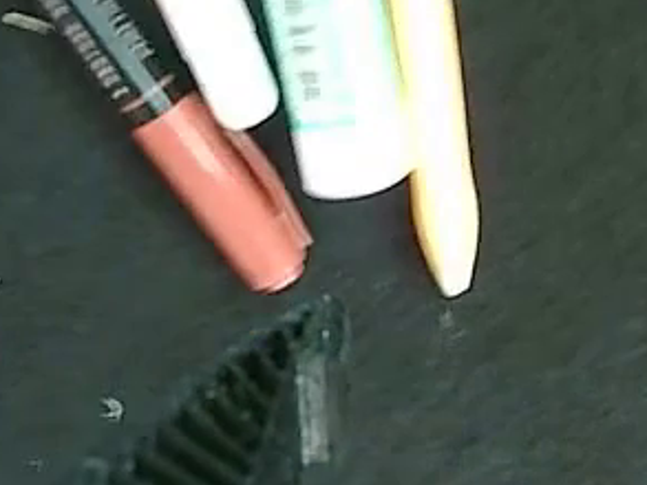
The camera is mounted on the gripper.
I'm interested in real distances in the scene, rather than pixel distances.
Input: What's the as-the-crow-flies distance from the spot at [226, 128] to the spot at [16, 450]? A rough figure will do.
Output: 3 inches
Input: Measure the straight-line distance from the spot at [182, 362] to the spot at [639, 115]. A rough figure will do.
Output: 4 inches
Input: What distance is the spot at [511, 382] from the camera at? A rough figure will do.
Output: 9 inches
Input: From the camera's point of view, which is nearer: the spot at [16, 450] or the spot at [29, 20]?
Output: The spot at [29, 20]
Input: Tell me the distance between the camera and the spot at [151, 188]. A rough figure will do.
Output: 8 inches
Input: Let me know the depth of the spot at [639, 115]. A rough figure will do.
Output: 8 inches
